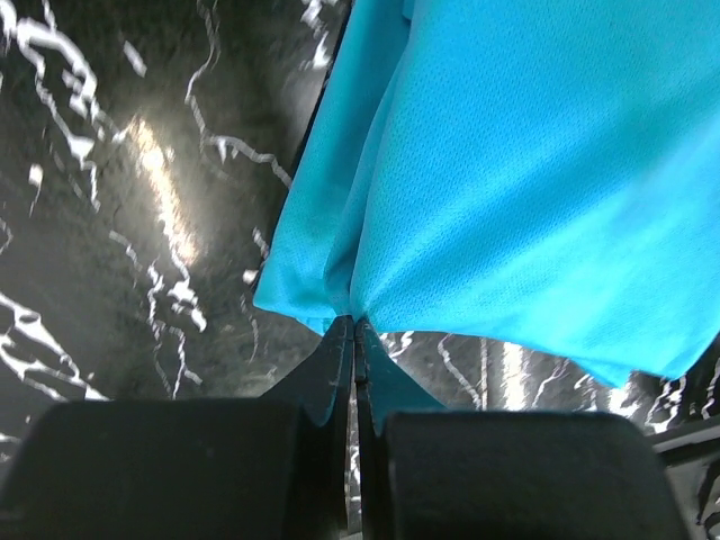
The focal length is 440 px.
Compare the depth of the point at x=311, y=267 and the point at x=50, y=487; which is closer to the camera?
The point at x=50, y=487

Please report the distance between the lens and the point at x=302, y=207.
0.165 m

Identify whichever of the point at x=68, y=288 and the point at x=676, y=89 lies farther from the camera.
The point at x=68, y=288

Report the depth value at the point at x=164, y=153.
0.172 m

The point at x=676, y=89 is how far from the point at x=408, y=20?
0.096 m

what depth is the point at x=408, y=20 at
0.156 m

